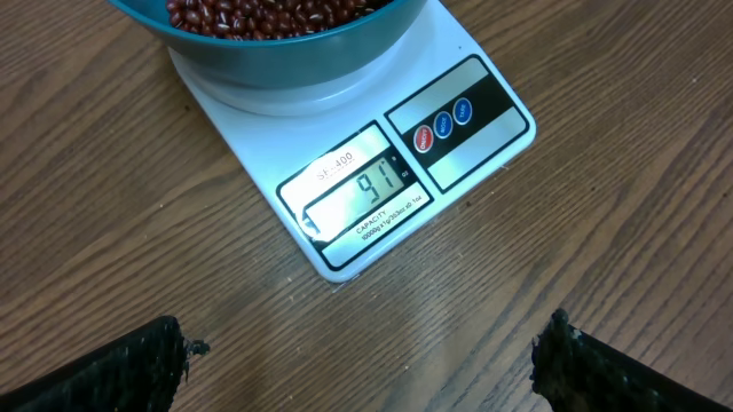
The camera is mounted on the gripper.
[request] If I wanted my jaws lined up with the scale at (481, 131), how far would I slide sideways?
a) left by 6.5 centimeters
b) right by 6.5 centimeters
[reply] b
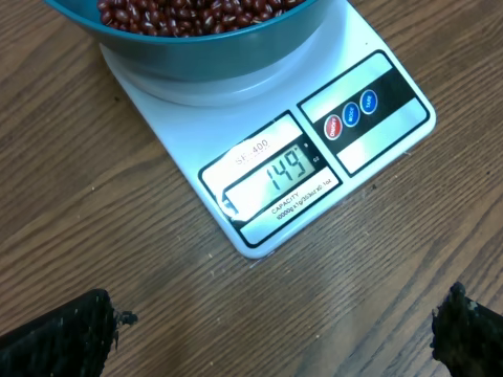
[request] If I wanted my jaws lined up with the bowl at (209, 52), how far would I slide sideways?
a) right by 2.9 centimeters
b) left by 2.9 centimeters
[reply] b
